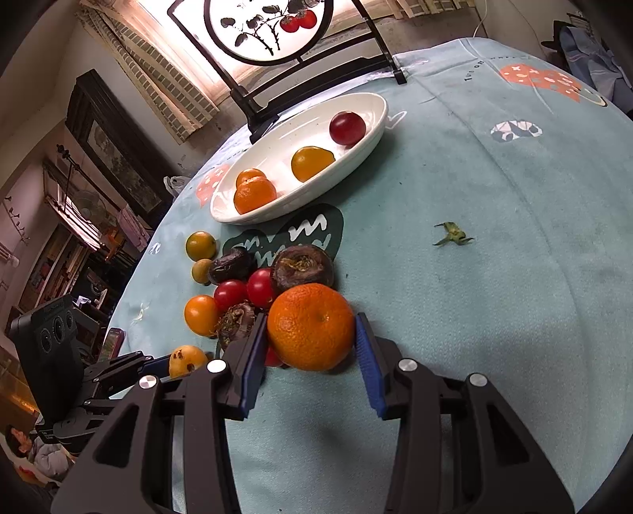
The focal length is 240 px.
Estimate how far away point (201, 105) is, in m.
0.989
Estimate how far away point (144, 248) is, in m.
1.734
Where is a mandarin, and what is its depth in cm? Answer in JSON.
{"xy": [311, 326], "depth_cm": 10.6}
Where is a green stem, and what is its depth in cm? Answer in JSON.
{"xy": [451, 234], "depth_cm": 13.1}
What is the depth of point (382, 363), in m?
0.080
